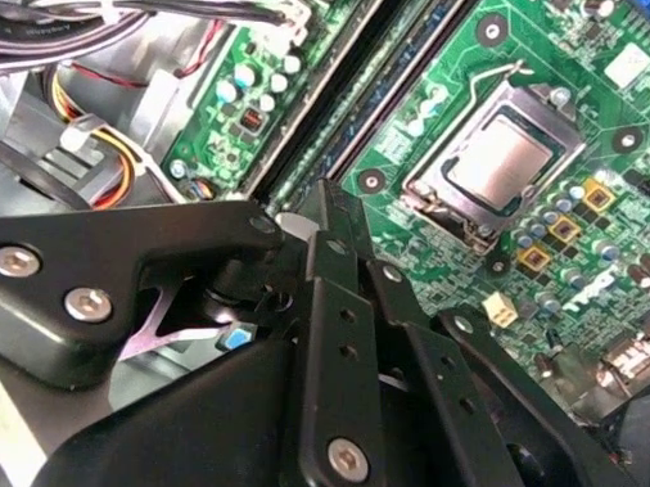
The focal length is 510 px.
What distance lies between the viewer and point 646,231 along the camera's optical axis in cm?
23.7

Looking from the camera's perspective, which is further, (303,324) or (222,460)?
(303,324)

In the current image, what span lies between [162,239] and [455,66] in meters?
0.152

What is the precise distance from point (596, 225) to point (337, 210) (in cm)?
14.5

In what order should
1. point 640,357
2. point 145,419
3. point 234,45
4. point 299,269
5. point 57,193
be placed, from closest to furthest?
point 145,419 → point 299,269 → point 57,193 → point 234,45 → point 640,357

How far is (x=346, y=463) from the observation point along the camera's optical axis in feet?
0.213

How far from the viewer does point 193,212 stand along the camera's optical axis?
0.354ft

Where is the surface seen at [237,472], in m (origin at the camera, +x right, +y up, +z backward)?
(-0.011, -0.029, -0.064)

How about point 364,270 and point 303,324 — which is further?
point 364,270

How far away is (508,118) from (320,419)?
0.173m

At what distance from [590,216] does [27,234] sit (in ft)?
0.745

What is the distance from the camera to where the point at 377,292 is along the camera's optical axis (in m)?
0.123

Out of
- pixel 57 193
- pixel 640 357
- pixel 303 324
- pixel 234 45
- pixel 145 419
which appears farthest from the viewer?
pixel 640 357

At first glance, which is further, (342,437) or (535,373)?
(535,373)

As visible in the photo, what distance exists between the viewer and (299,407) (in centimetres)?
7.1

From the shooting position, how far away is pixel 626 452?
0.689 feet

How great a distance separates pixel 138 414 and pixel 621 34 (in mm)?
214

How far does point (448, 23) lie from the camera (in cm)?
19.2

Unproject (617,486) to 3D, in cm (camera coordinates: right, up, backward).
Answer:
(5.2, -4.3, -9.3)

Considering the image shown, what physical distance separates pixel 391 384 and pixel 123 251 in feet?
0.180

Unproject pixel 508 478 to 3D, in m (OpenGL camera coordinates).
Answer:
(0.027, -0.035, -0.077)

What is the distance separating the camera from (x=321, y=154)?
21.3 centimetres

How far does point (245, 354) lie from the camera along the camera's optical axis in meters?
0.084
